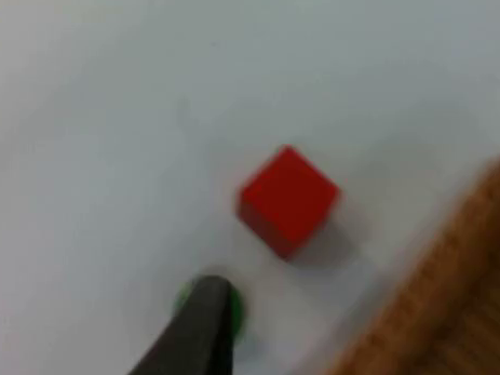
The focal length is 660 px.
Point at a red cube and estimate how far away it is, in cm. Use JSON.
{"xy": [286, 201], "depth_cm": 41.0}
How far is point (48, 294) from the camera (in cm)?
42.3
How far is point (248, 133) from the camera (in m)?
0.486
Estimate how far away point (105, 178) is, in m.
0.462
